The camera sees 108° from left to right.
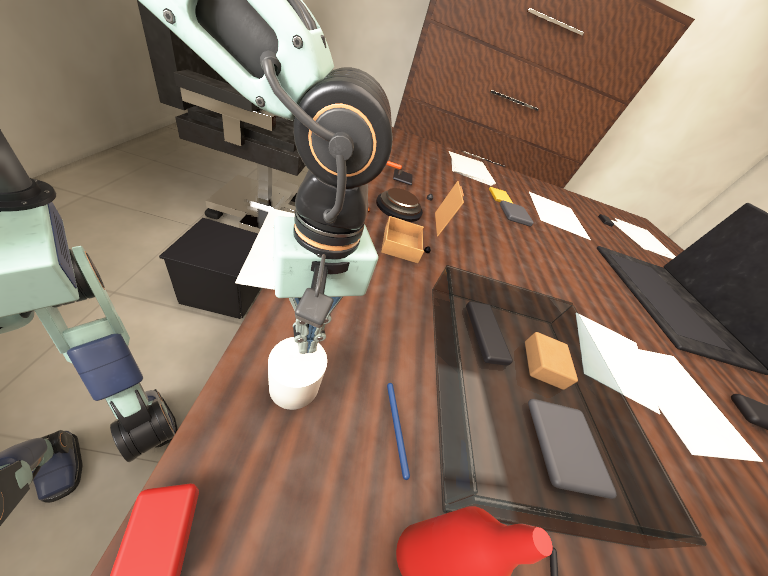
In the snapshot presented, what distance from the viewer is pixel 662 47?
1.656 meters

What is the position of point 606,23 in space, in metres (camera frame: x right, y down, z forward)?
(1.285, -1.528, 1.610)

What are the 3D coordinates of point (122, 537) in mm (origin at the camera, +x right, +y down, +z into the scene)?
(-301, 287, 321)

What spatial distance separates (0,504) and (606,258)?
6.621ft

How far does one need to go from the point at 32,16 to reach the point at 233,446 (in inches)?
98.94

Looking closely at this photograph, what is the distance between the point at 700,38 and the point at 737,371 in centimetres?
281.3

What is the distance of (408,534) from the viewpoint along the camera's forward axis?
1.190 feet

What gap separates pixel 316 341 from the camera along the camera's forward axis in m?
0.383

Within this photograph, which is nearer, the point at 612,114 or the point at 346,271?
the point at 346,271

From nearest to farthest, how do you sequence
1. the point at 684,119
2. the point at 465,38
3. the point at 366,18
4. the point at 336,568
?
1. the point at 336,568
2. the point at 465,38
3. the point at 366,18
4. the point at 684,119

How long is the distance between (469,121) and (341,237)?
2.212m

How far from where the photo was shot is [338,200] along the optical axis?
0.198 metres

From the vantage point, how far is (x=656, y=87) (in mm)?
2382

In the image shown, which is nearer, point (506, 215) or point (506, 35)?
point (506, 215)

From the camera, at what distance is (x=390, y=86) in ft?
8.365

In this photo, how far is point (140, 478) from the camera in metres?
0.898

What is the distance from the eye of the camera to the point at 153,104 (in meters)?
2.305

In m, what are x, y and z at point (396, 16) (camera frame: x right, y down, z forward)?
(0.100, -2.176, 2.234)

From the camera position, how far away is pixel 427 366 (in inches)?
23.81

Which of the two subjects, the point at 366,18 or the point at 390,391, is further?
the point at 366,18

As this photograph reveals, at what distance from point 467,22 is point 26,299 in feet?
7.453

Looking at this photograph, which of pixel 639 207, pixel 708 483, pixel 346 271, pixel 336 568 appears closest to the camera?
pixel 346 271

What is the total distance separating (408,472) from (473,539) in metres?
0.204
